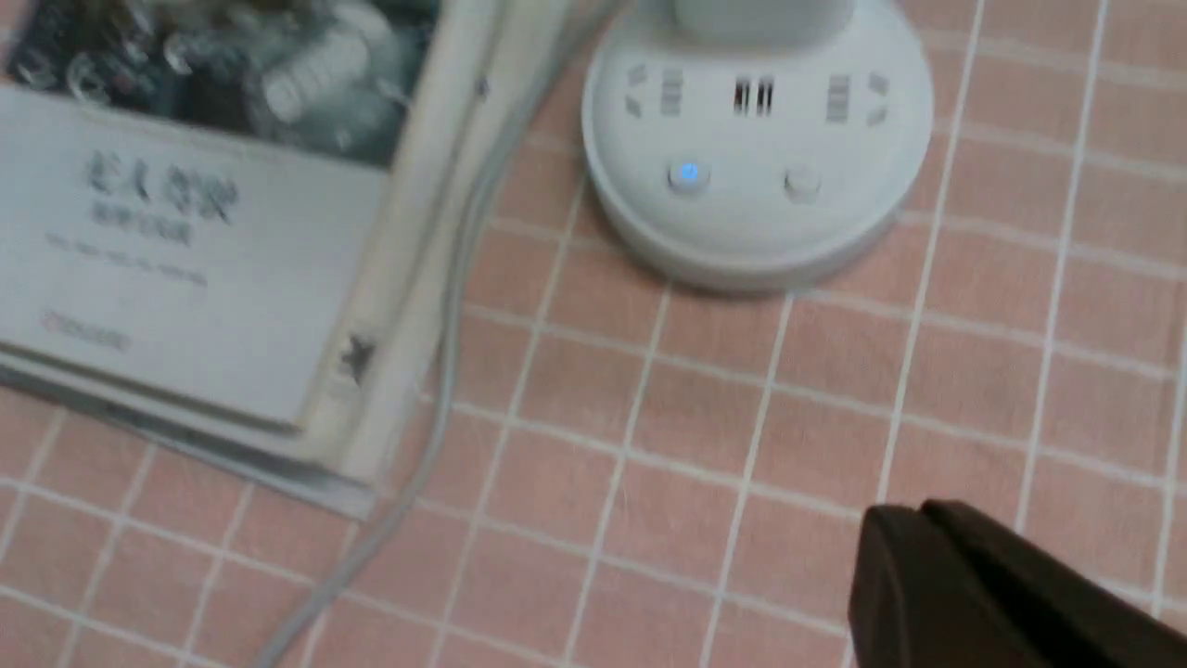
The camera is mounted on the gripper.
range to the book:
32.5 cm
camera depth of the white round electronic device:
31.8 cm
